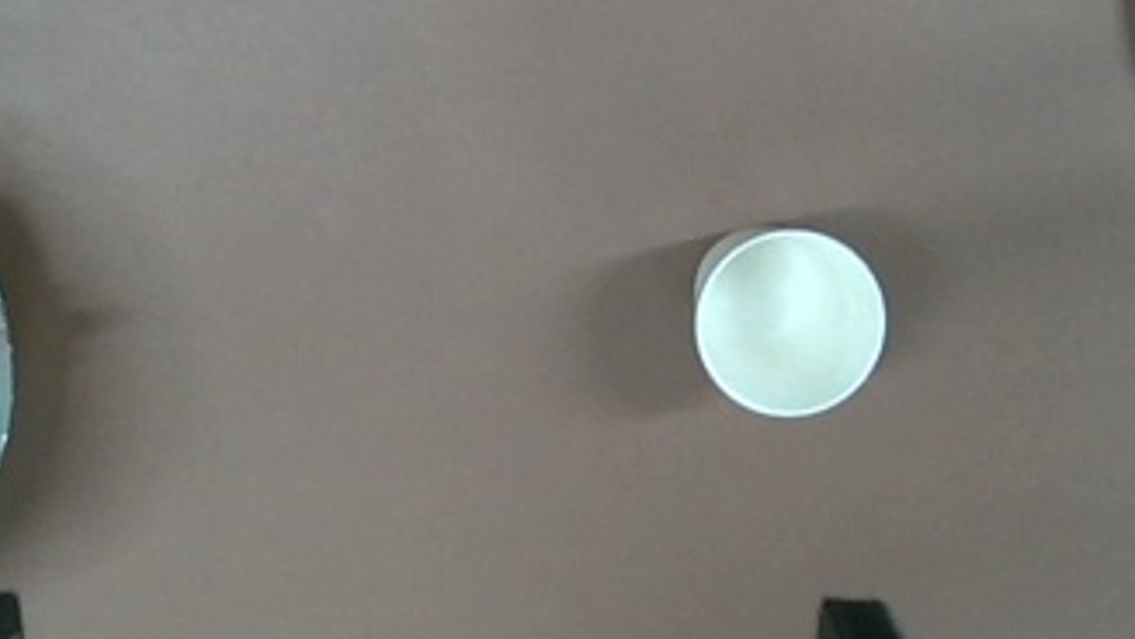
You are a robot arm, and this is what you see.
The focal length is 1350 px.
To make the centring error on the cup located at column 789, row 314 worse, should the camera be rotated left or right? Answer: Left
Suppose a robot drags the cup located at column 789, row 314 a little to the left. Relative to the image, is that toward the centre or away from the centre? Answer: Toward the centre
